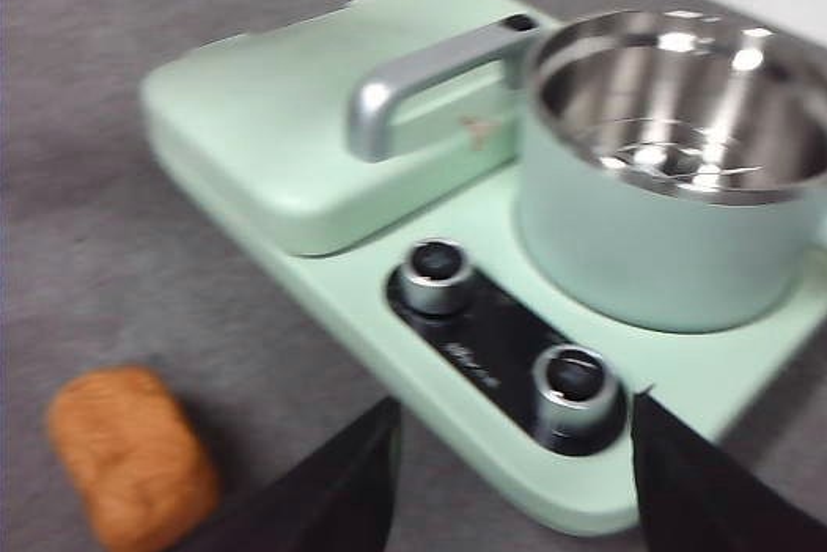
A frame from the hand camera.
the orange-brown potato at pixel (135, 463) lateral side vs the fingertips: Left
jaw tips to the orange-brown potato at pixel (135, 463) forward along the approach axis: 13 centimeters
